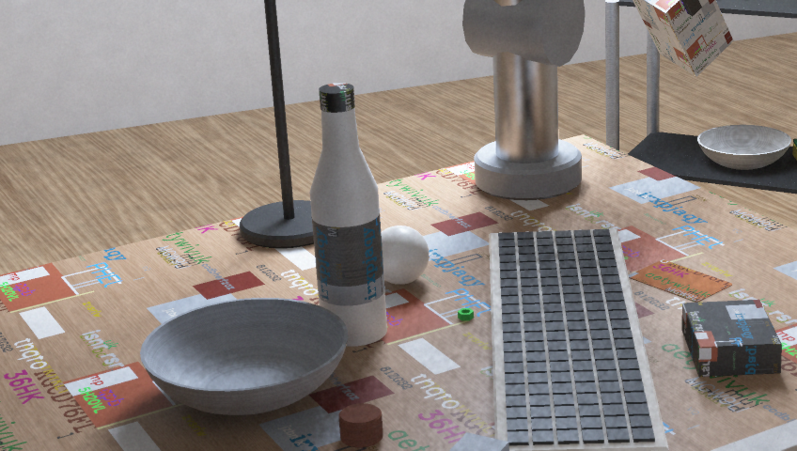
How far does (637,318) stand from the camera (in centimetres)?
136.4

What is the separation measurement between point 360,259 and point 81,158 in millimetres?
3004

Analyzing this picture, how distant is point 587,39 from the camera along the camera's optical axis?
4.78m

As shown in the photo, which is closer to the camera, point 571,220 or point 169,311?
point 169,311

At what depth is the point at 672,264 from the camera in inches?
58.91

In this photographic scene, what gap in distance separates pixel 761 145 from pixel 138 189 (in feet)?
6.54

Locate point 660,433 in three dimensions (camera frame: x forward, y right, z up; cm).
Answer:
(117.4, 20.0, -15.9)

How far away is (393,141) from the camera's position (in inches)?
165.53

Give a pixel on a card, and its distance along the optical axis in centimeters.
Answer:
(679,280), 146.1 centimeters

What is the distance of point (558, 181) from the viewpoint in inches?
65.88

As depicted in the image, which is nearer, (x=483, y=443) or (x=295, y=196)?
(x=483, y=443)

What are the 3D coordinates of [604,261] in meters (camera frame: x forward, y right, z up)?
(1.472, 0.197, -0.035)

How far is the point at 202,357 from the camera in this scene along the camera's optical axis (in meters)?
1.34

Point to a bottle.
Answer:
(347, 223)

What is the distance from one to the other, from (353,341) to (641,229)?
14.67 inches

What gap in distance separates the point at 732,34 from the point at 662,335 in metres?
3.73

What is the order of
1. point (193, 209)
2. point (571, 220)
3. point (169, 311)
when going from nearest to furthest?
1. point (169, 311)
2. point (571, 220)
3. point (193, 209)

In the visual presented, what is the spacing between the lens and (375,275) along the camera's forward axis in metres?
1.36

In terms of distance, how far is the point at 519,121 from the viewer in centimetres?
166.7
